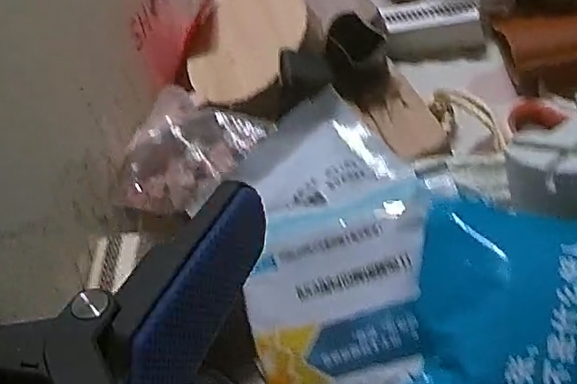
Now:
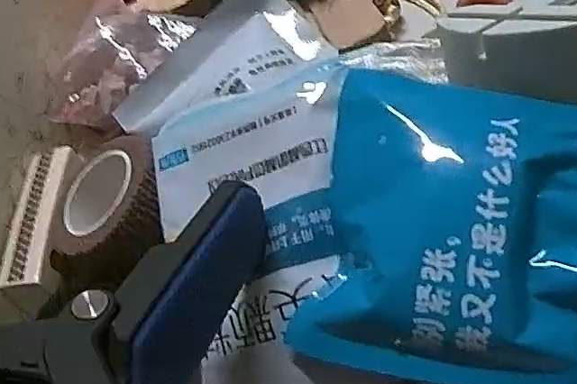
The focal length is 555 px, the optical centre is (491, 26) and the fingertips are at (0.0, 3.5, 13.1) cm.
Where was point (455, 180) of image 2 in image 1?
[533, 298]
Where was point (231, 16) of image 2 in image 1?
[302, 125]
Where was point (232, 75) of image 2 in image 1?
[309, 185]
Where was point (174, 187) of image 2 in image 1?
[261, 289]
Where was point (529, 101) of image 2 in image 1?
out of view
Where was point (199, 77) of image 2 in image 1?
[275, 183]
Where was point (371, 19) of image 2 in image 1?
[431, 129]
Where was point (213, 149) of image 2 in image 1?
[301, 259]
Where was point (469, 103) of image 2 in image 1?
[540, 229]
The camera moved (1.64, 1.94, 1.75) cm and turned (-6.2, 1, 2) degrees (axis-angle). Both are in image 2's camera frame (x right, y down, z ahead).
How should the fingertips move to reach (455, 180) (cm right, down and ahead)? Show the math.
In image 1: (533, 298)
Lens distortion: noticeable, but triangulation still works here
With the camera's turn undone = (533, 298) rotated by (6.2, -1, -2) degrees = (530, 225)
Parallax in x = 530 - 455 = 75 px
Pixels from centre = 530 - 491 = 39 px
Depth = (focal length * move right - pixels from centre * move ahead) / parallax = (555 * 1.64 - 39 * 1.75) / 75 = (910.2 - 68.25) / 75 = 841.95 / 75 = 11.2 cm
Right of the camera = (x - centre x) * depth / focal length = (455 - 491) * 11.2 / 555 = -0.7 cm
Down from the camera = (y - centre y) * depth / focal length = (180 - 26) * 11.2 / 555 = 3.1 cm
From the fingertips = (right, down, depth) - fingertips = (-0.7, 3.1, 11.2) - (0.0, 3.5, 13.1) = (-0.7, -0.4, -1.9) cm
Between the fingers? yes
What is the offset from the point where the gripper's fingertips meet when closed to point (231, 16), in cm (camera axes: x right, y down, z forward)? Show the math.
In image 1: (302, 125)
Lens distortion: too large to triangulate
Estimated depth ≈ 16.4 cm
Right of the camera ≈ -8.3 cm
Down from the camera ≈ -0.3 cm
From the fingertips = (right, down, depth) - fingertips = (-8.3, -0.3, 16.4) - (0.0, 3.5, 13.1) = (-8.3, -3.8, 3.3) cm
Between the fingers? no
